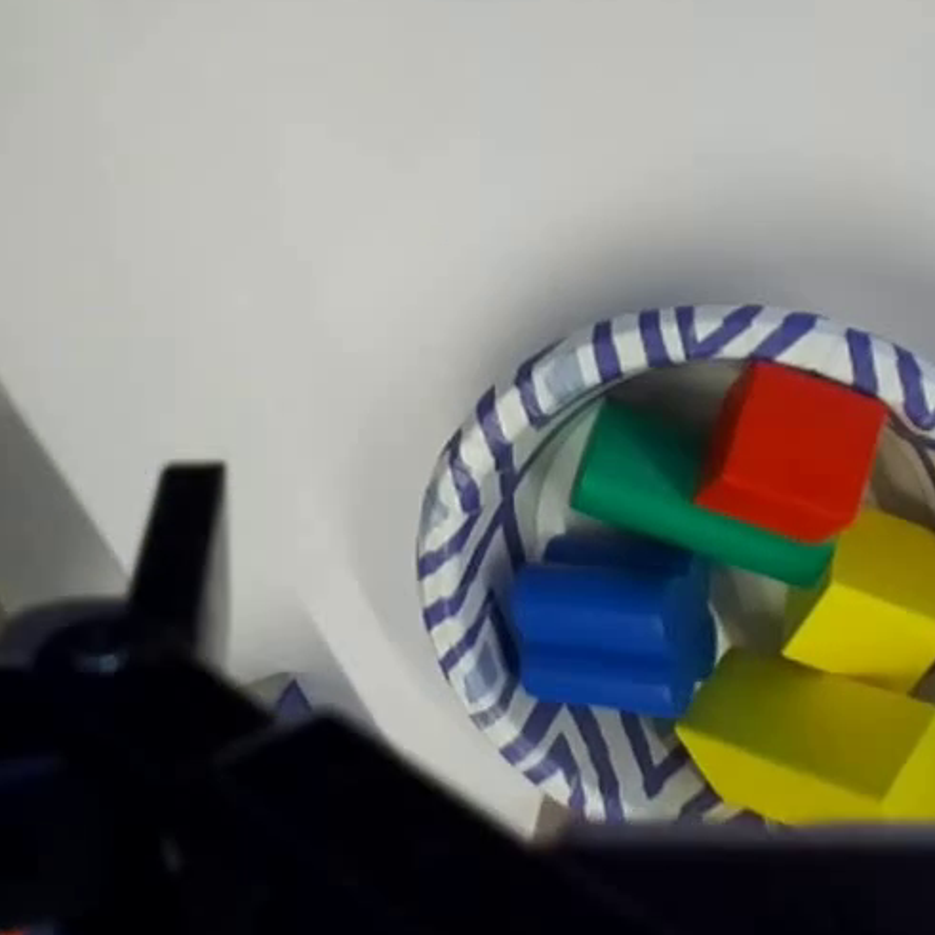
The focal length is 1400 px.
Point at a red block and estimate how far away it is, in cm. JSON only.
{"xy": [796, 421], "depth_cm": 31.5}
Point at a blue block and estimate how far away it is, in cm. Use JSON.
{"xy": [577, 678], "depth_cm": 34.7}
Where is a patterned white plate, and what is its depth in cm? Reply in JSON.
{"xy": [602, 758], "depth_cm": 37.0}
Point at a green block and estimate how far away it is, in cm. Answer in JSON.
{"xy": [636, 482], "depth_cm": 33.8}
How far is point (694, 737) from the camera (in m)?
0.343
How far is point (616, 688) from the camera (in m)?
0.345
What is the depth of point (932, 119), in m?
0.319
